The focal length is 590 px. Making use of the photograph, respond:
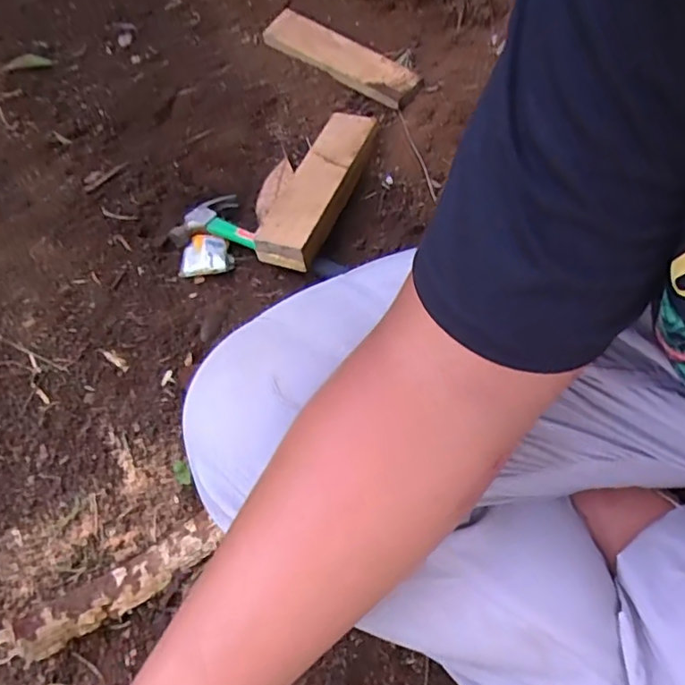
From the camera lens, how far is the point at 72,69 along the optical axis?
0.92m

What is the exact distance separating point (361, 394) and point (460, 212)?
9.9 cm

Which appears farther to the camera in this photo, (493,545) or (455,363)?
(493,545)

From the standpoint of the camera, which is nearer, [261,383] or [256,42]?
[261,383]

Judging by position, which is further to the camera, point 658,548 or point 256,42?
point 256,42

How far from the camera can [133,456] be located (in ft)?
1.90

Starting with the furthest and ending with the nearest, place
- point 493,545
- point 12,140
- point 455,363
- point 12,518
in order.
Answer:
point 12,140, point 12,518, point 493,545, point 455,363

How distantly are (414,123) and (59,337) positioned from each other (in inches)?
20.38

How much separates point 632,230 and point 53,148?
0.82 metres

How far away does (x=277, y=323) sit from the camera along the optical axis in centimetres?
40.3

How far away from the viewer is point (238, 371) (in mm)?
377

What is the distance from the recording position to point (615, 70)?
7.68 inches

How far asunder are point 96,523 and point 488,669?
36.3cm

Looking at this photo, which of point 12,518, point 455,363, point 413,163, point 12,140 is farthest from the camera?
point 12,140

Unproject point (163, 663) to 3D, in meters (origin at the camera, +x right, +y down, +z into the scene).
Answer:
(-0.082, 0.148, 0.274)

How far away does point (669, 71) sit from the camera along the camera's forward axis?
7.34 inches

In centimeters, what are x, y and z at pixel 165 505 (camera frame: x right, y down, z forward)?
(-16.5, 15.3, 55.7)

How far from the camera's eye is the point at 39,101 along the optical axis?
0.89 metres

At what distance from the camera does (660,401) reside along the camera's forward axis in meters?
0.36

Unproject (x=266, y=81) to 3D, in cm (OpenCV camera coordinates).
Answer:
(-10.8, -37.5, 85.1)

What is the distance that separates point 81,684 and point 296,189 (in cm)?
53.1

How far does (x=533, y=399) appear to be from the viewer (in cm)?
30.1

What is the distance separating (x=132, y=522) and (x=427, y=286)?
403 millimetres
